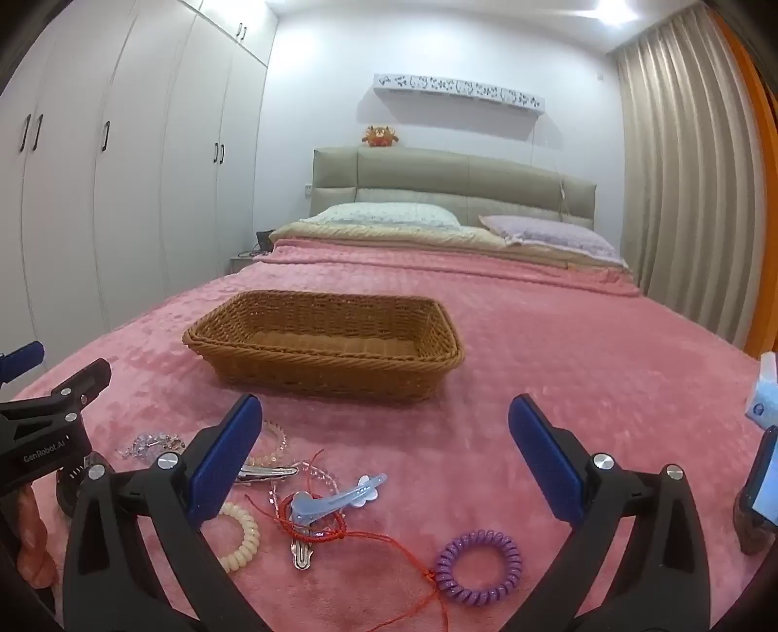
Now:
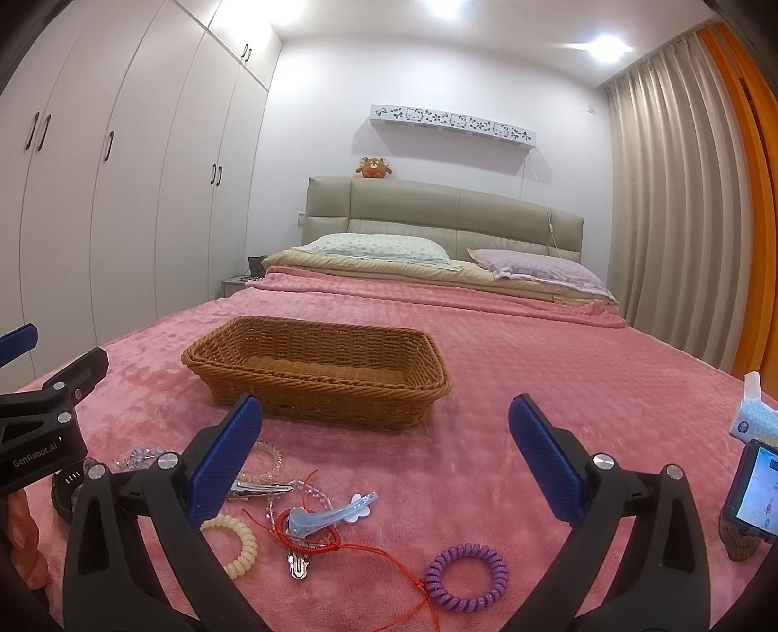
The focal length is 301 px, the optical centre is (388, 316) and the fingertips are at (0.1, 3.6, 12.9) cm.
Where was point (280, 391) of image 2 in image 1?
[285, 366]
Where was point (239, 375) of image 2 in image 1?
[241, 353]
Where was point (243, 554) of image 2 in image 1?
[245, 543]
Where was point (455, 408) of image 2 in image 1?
[469, 378]
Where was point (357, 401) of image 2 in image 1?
[365, 374]
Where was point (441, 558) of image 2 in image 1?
[452, 546]
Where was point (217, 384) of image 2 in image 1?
[220, 363]
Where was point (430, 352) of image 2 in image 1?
[442, 320]
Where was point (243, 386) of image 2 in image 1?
[247, 363]
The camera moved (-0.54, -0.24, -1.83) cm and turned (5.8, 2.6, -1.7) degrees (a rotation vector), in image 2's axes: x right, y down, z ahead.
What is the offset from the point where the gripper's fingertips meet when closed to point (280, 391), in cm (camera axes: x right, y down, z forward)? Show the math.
Same point in image 1: (285, 366)
Lens distortion: too large to triangulate
Depth ≈ 26.8 cm
Right of the camera ≈ -10.3 cm
Down from the camera ≈ 7.2 cm
Offset = (right, down, depth) − fingertips = (-10.3, 7.2, 26.8) − (0.1, 3.6, 12.9) = (-10.4, 3.6, 13.9) cm
Between the fingers? no
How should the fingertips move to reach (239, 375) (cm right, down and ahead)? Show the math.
Same point in image 1: (241, 353)
Lens distortion: too large to triangulate
Depth ≈ 25.6 cm
Right of the camera ≈ -14.1 cm
Down from the camera ≈ 5.6 cm
Offset = (right, down, depth) − fingertips = (-14.1, 5.6, 25.6) − (0.1, 3.6, 12.9) = (-14.2, 2.0, 12.7) cm
Between the fingers? no
